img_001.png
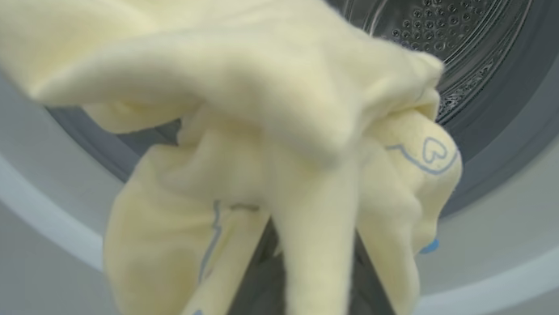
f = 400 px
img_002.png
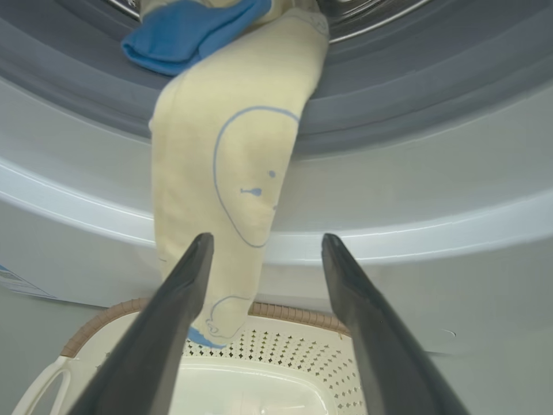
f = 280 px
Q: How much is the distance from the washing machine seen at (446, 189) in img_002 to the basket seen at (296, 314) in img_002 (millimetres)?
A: Approximately 174mm.
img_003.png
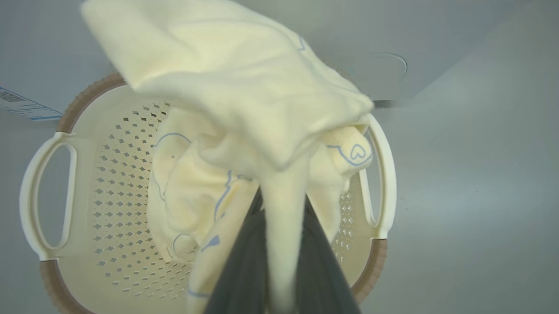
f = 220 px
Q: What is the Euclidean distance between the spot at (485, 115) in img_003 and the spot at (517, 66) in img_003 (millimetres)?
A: Approximately 159mm.
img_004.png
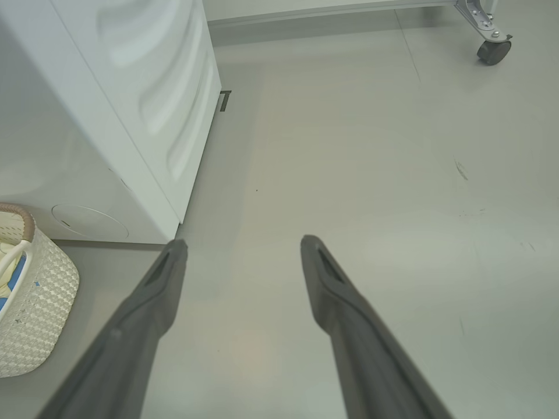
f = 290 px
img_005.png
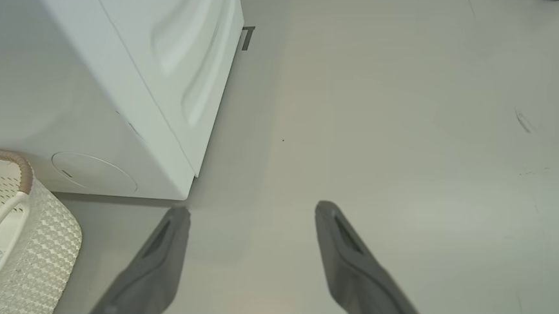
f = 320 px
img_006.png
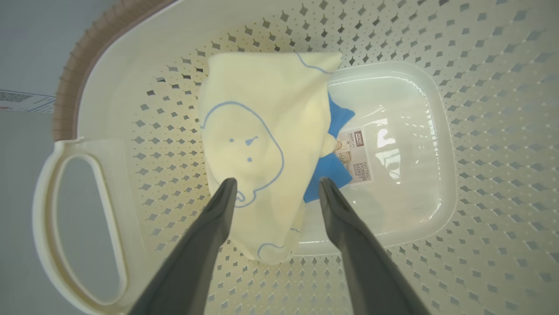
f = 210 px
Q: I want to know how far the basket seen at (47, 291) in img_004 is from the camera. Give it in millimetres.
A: Approximately 355mm.
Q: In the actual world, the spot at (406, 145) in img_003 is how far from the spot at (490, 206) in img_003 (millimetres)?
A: Approximately 178mm.
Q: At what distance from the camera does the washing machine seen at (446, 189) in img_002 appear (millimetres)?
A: Approximately 147mm.
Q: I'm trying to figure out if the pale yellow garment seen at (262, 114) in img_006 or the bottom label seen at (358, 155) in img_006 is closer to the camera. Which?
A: The pale yellow garment.
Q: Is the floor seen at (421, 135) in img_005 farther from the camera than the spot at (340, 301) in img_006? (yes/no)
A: Yes.
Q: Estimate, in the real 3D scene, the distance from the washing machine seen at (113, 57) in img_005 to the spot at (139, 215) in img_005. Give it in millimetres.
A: Approximately 256mm.
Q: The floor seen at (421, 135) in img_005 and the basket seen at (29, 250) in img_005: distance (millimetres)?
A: Approximately 541mm.
